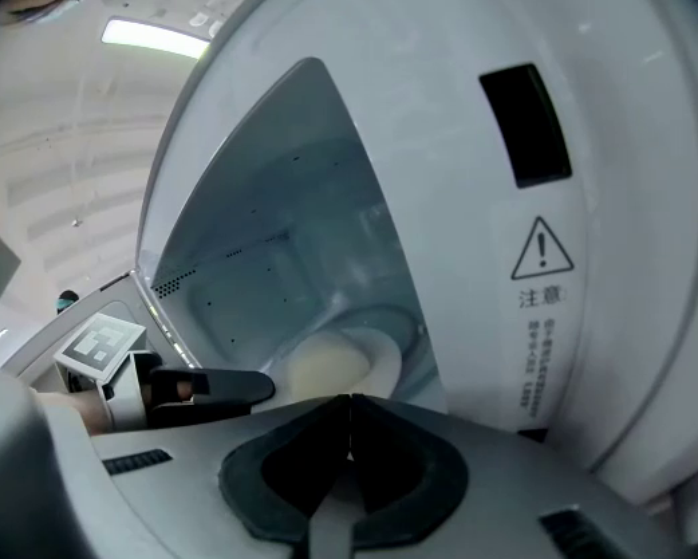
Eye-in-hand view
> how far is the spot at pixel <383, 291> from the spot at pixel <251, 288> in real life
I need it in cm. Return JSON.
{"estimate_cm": 21.5}
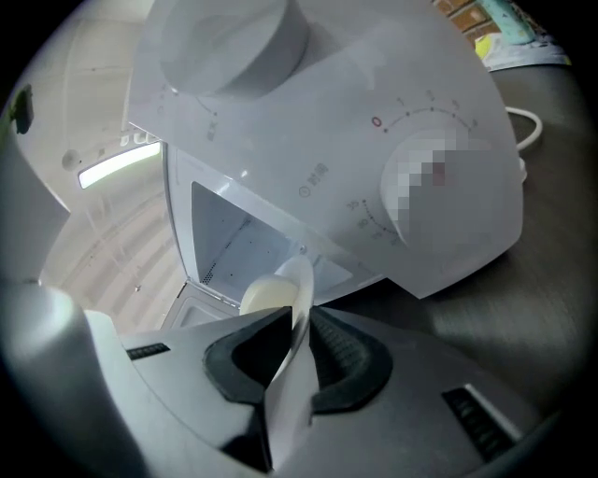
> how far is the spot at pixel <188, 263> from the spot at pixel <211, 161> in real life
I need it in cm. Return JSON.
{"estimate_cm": 22.6}
